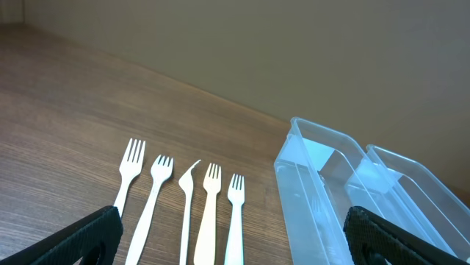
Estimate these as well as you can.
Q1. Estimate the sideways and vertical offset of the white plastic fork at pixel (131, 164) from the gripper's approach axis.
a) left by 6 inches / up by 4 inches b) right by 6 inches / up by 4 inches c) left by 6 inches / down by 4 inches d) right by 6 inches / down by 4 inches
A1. c) left by 6 inches / down by 4 inches

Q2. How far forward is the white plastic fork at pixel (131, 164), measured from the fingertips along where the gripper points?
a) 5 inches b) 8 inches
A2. b) 8 inches

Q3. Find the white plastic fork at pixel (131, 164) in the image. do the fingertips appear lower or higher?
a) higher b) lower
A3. b) lower

